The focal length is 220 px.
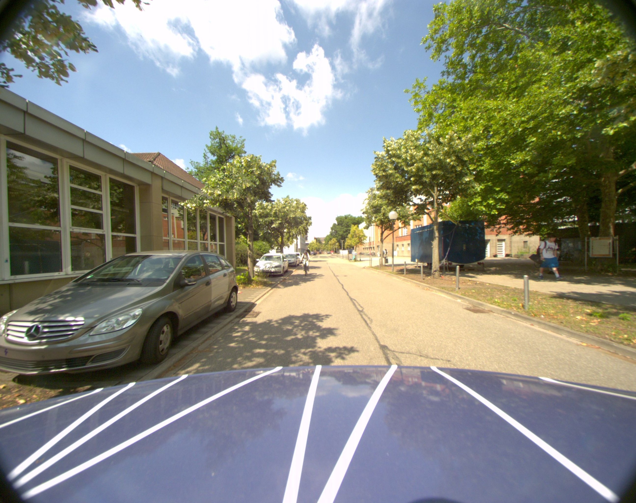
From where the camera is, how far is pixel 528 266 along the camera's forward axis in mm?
15379

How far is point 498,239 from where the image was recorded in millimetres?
30224

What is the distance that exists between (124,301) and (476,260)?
15434mm

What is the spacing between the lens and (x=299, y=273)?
17.0 meters

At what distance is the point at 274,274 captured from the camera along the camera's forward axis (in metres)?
13.5

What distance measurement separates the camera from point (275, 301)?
7.80 m

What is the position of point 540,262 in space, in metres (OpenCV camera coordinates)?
(8.86, 0.34, 8.93)

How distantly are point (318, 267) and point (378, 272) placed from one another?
27.9 ft

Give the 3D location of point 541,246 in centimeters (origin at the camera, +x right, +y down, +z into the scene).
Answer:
(891, -31, 898)

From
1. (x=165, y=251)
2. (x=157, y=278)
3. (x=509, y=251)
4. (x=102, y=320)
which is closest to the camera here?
(x=102, y=320)

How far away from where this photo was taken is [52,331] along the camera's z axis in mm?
2487

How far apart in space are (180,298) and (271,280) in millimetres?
9516

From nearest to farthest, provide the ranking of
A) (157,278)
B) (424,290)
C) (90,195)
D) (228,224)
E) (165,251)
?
(157,278) < (90,195) < (424,290) < (165,251) < (228,224)

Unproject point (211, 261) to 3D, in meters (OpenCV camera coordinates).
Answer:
(-2.62, 0.19, 5.42)

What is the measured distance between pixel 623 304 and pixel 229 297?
976 cm

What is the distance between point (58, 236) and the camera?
5.75 meters

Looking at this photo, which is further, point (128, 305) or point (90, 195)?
point (90, 195)

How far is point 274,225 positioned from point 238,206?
27.6 ft

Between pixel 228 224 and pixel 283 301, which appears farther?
pixel 228 224

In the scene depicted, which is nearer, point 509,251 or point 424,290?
point 424,290

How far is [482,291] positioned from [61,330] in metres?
10.0

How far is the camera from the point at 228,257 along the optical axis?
1582cm

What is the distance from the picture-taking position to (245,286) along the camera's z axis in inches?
401
